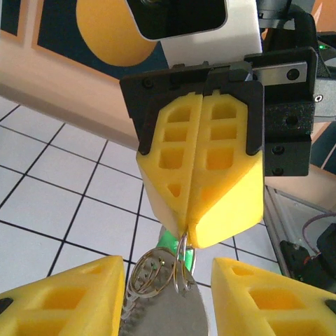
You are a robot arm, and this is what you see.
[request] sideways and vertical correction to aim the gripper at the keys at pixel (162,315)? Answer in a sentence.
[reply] The lateral and vertical move bringing the gripper in line with the keys at pixel (162,315) is 2 mm left and 19 mm down.
